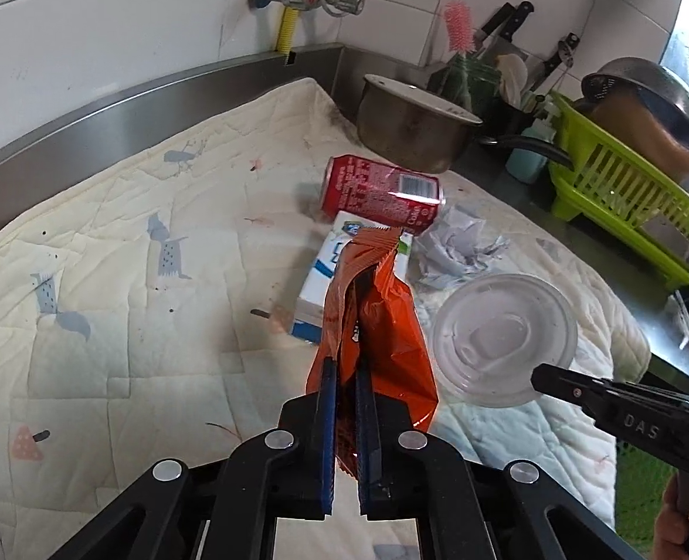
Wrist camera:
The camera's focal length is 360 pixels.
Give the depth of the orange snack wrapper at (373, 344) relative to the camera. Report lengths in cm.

It's roughly 11.5cm from the lens.

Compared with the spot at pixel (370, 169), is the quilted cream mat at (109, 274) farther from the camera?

no

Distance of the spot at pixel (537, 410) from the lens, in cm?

That's 24.9cm.

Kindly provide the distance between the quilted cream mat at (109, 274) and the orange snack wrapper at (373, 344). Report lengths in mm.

~236mm

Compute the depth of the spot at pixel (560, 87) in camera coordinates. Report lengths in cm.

Approximately 61.6cm.

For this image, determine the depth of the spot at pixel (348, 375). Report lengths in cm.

About 11.0cm from the camera.

